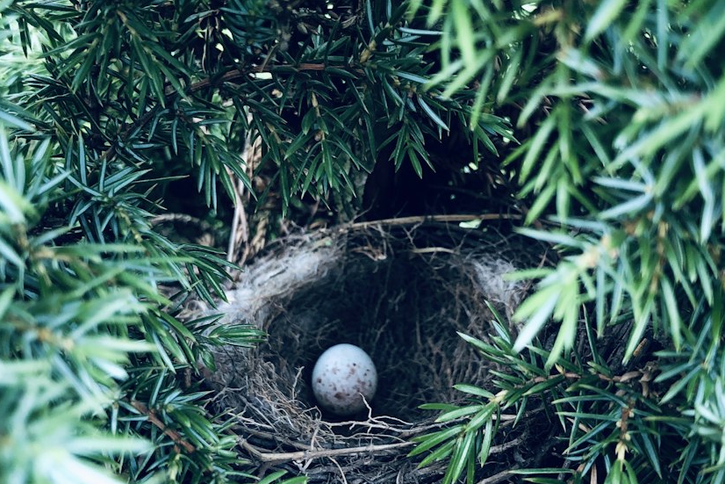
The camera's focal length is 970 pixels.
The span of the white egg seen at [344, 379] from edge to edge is 1.6 cm.
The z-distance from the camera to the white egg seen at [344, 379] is 22.7 cm.
